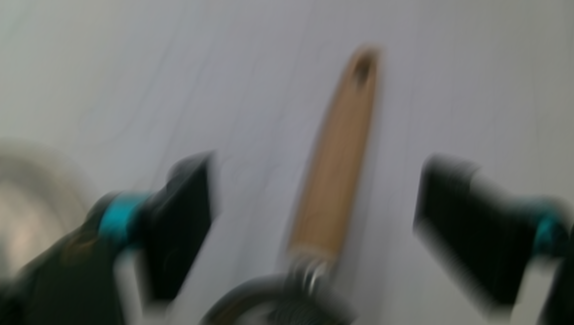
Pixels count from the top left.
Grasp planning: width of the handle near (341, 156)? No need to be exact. About 23 millimeters across.
